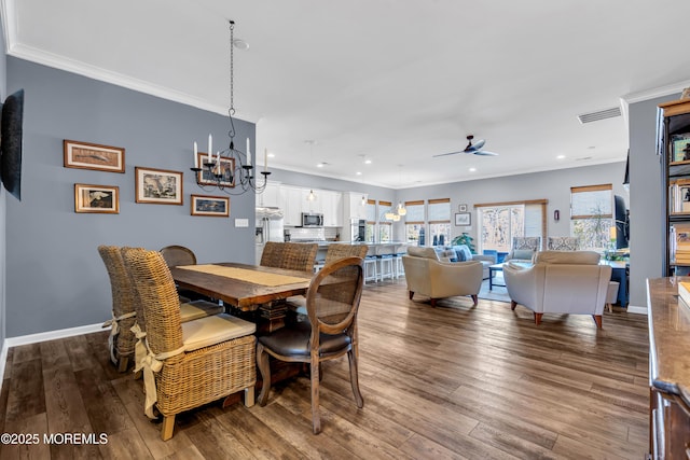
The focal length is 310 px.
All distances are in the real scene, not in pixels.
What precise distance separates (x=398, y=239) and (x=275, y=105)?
7728 mm

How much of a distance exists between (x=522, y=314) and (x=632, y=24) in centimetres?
324

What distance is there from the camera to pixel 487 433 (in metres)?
1.72

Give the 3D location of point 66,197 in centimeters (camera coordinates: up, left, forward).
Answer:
(33, 284, 319)

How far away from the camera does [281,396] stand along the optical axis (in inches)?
82.8

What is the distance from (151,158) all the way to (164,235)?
0.92 meters

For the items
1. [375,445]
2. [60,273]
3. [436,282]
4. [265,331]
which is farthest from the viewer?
[436,282]

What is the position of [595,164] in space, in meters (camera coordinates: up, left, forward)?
(1.53, -5.82, 7.28)

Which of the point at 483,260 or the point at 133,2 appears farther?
the point at 483,260

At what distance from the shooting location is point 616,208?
4.96m

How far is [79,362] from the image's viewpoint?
2.60 meters

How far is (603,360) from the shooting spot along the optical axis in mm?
2670

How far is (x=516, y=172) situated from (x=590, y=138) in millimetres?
2841

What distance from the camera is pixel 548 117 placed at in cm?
462

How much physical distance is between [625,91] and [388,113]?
2851mm

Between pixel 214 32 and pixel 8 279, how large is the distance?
2944mm

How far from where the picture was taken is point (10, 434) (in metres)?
1.69

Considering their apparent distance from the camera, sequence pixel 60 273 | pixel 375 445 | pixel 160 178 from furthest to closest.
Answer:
pixel 160 178
pixel 60 273
pixel 375 445

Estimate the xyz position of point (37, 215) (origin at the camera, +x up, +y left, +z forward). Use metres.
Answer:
(0.14, 2.99, 3.04)

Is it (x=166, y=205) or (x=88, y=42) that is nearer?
(x=88, y=42)

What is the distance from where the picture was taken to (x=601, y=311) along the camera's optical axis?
355cm

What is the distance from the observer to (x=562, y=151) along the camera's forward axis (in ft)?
21.0

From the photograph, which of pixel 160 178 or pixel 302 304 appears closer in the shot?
pixel 302 304
